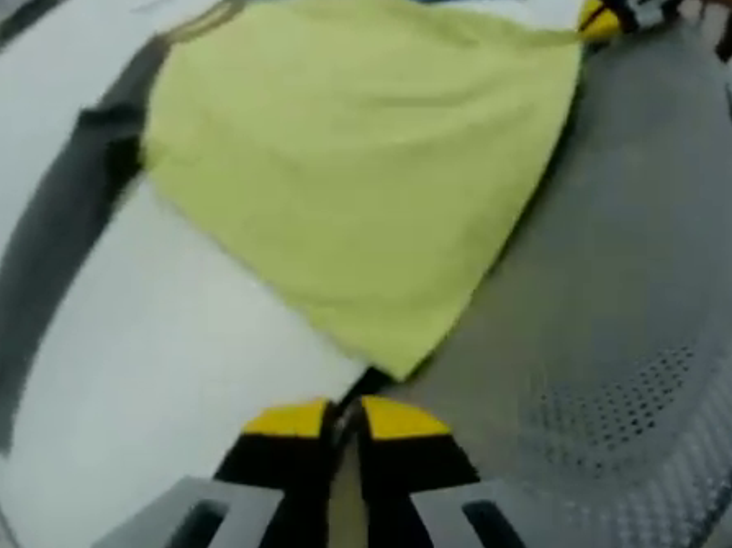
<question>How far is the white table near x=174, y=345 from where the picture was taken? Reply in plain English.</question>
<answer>Seen from the camera, the white table near x=174, y=345 lies at a depth of 17.6 centimeters.</answer>
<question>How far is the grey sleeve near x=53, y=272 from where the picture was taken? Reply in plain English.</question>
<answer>Seen from the camera, the grey sleeve near x=53, y=272 lies at a depth of 18.3 centimeters.</answer>
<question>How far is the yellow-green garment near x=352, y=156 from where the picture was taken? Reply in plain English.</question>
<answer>Seen from the camera, the yellow-green garment near x=352, y=156 lies at a depth of 22.9 centimeters.</answer>
